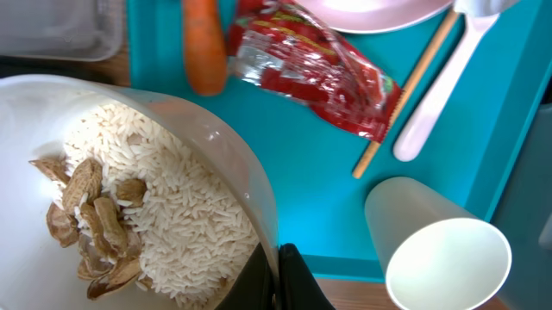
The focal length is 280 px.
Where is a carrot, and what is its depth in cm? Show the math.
Position in the image: (203, 35)
Edge pixels: (184, 48), (224, 46)
Apparent span = sqrt((224 - 184)**2 + (48 - 46)**2) = 40 px
True span ~ 2.7 cm
Distance from the camera = focal length * true span / apparent span = 280 * 2.7 / 40 = 18.9 cm
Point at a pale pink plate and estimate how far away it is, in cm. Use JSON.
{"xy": [355, 16], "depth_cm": 19.0}
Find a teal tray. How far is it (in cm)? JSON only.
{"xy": [307, 151], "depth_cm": 23.6}
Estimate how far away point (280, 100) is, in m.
0.222
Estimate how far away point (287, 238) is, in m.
0.266
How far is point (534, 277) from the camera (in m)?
0.207
